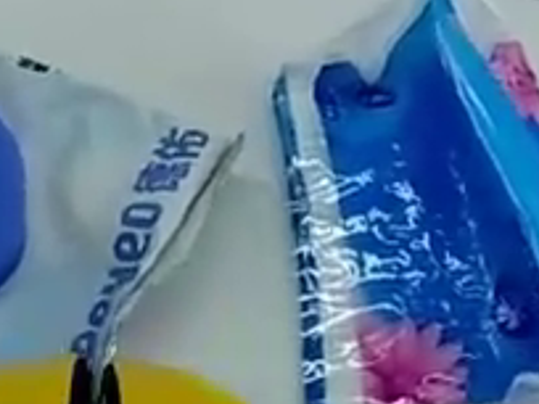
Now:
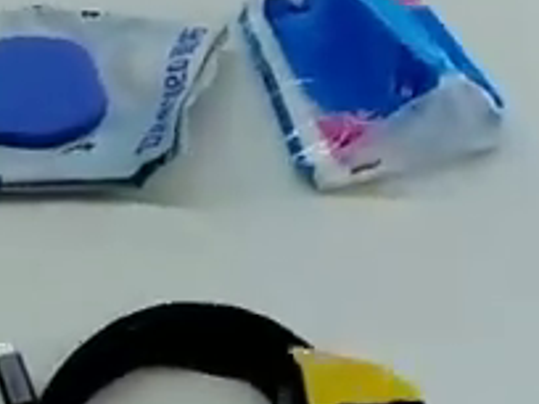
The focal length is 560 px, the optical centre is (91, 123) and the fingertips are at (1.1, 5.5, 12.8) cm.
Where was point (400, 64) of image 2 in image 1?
[508, 263]
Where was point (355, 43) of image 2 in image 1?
[446, 175]
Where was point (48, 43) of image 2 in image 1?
out of view
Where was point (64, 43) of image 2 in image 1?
out of view
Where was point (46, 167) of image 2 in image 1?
out of view
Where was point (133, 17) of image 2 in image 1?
[98, 85]
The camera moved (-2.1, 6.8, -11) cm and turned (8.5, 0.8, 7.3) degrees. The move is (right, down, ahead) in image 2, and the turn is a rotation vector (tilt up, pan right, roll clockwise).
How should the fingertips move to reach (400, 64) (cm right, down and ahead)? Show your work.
Match in image 1: (508, 263)
Lens distortion: too large to triangulate
Depth ≈ 20.6 cm
Right of the camera ≈ 12.8 cm
Down from the camera ≈ -2.4 cm
From the fingertips = (right, down, depth) - fingertips = (12.8, -2.4, 20.6) - (1.1, 5.5, 12.8) = (11.7, -7.9, 7.8) cm
Would closing now pinch that exact spot? no
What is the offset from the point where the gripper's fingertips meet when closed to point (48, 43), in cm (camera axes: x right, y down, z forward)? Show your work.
Match in image 1: out of view, so can't triangulate
Depth ≈ 30.8 cm
Right of the camera = (x - centre x) · depth / focal length = (48 - 91) · 30.8 / 560 = -2.4 cm
Down from the camera = (y - centre y) · depth / focal length = (43 - 123) · 30.8 / 560 = -4.4 cm
From the fingertips = (right, down, depth) - fingertips = (-2.4, -4.4, 30.8) - (1.1, 5.5, 12.8) = (-3.5, -9.9, 18.0) cm
Would closing now pinch that exact spot? no
